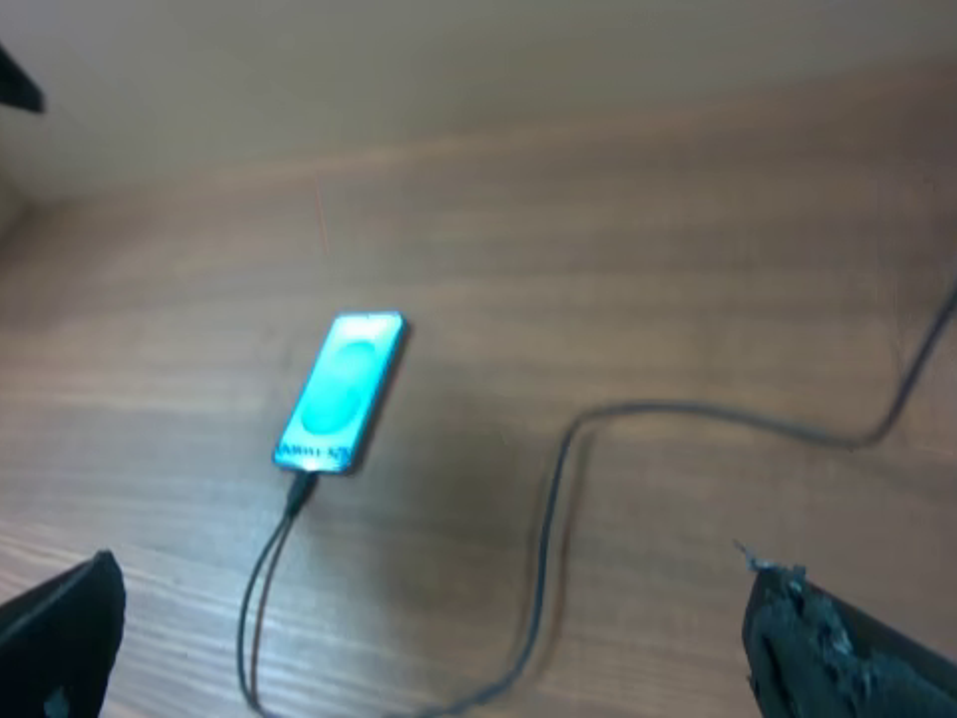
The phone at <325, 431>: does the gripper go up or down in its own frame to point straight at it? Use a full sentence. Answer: In gripper coordinates, pointing straight at the phone at <325, 431> requires the gripper to move down.
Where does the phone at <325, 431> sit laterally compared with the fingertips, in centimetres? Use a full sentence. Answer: Measured sideways from the fingers, the position of the phone at <325, 431> is 8 cm to the left.
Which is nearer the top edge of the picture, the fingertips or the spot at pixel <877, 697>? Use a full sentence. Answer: The fingertips are closer to the top edge than the spot at pixel <877, 697>.
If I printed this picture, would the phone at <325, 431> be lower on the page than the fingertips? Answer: No.
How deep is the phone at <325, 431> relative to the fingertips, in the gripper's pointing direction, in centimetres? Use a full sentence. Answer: The along-axis distance from the fingertips to the phone at <325, 431> works out to 34 cm.
